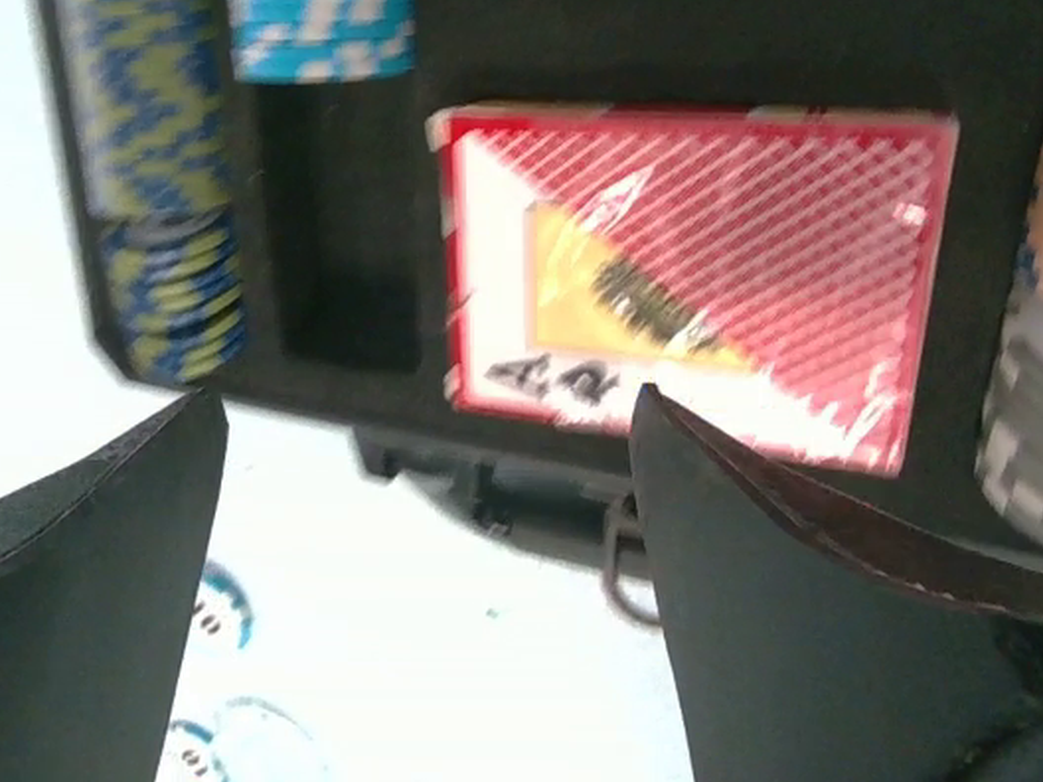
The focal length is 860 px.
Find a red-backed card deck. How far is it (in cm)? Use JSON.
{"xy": [690, 249], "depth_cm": 16.0}
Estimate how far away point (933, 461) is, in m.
0.160
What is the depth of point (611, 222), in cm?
16.4
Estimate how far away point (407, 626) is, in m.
0.308
